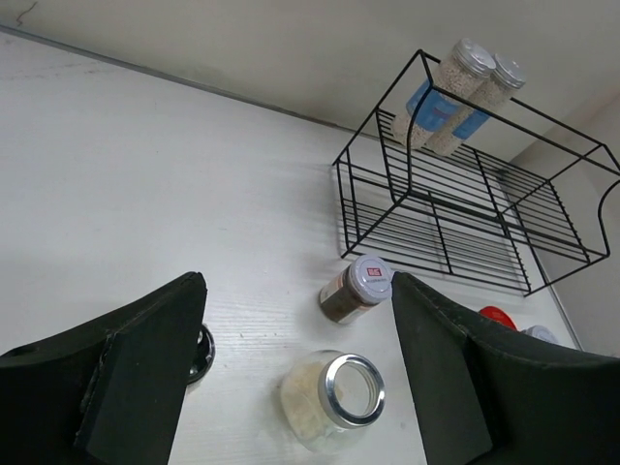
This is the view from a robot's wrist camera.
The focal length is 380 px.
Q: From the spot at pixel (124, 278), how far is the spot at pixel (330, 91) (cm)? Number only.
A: 49.3
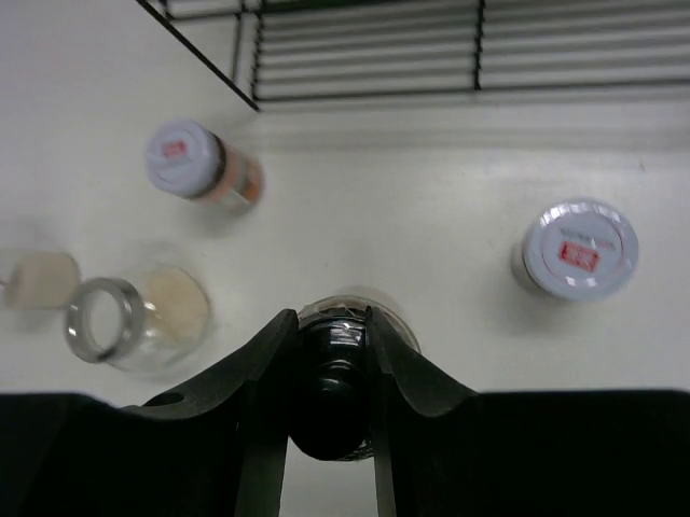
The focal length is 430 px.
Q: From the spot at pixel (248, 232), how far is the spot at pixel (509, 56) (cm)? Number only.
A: 28.3
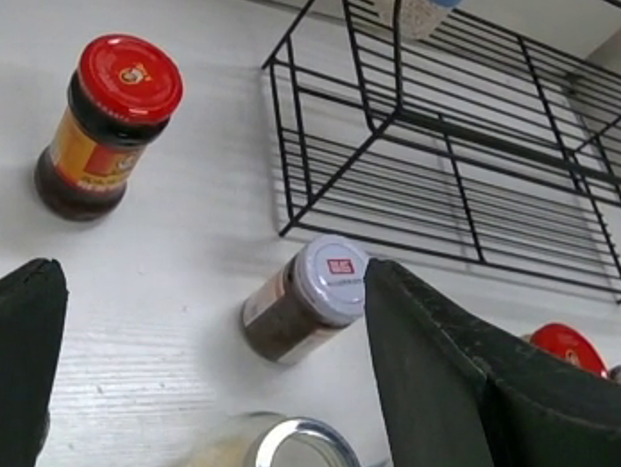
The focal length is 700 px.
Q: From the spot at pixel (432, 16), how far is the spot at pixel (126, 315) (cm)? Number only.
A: 32.9
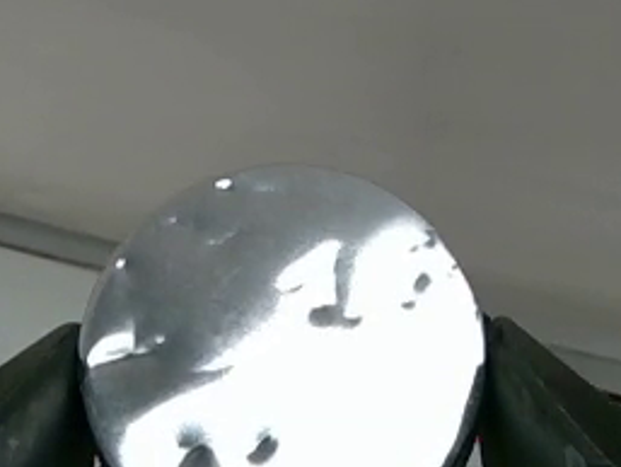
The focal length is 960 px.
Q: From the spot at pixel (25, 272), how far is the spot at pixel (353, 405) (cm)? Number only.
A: 53.2
